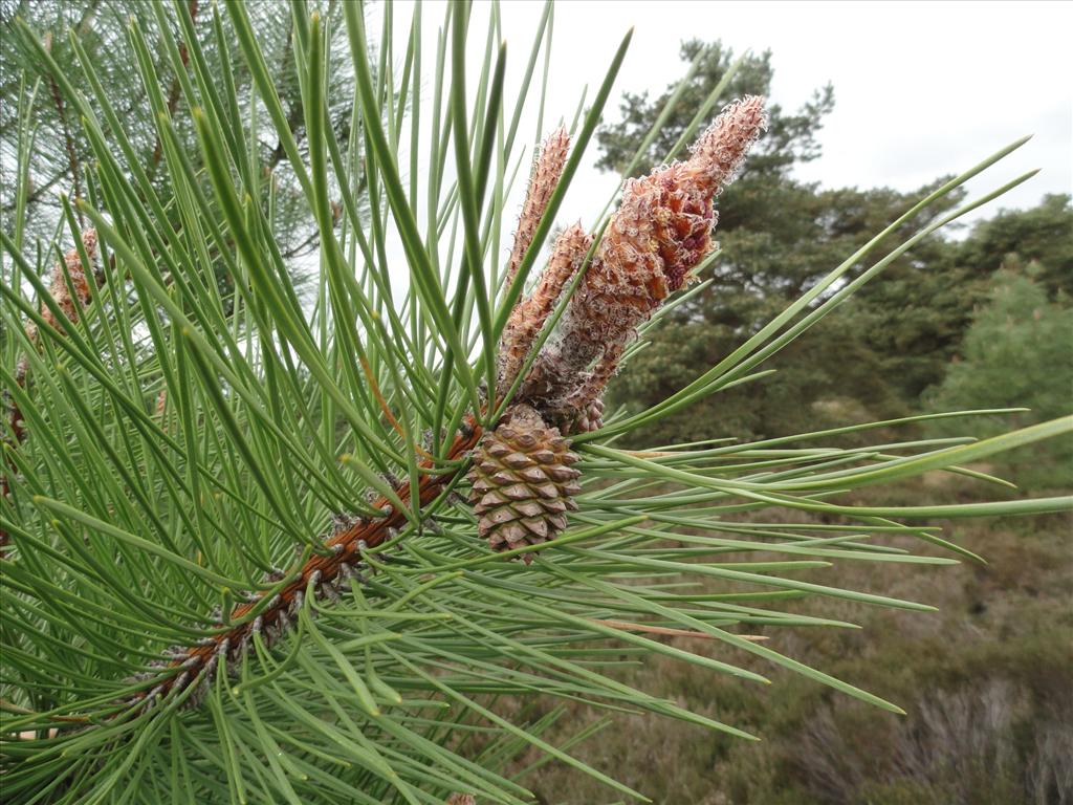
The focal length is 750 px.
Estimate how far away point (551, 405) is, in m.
0.162
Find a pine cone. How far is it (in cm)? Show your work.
Position in the image: (523, 482)
Edge pixels: (525, 562), (528, 406)
Apparent span = √((528 − 525)² + (562 − 406)²) = 156 px
True span ≈ 3.1 cm
Depth = focal length × true span / apparent span = 750 × 3.1 / 156 = 14.9 cm
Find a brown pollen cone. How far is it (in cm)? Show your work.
Position in the image: (640, 264)
Edge pixels: (541, 409), (753, 96)
Apparent span = √((753 − 541)² + (409 − 96)²) = 378 px
True span ≈ 7.0 cm
Depth = focal length × true span / apparent span = 750 × 7.0 / 378 = 13.9 cm
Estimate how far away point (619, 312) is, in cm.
14.0
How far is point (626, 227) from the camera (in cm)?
13.6
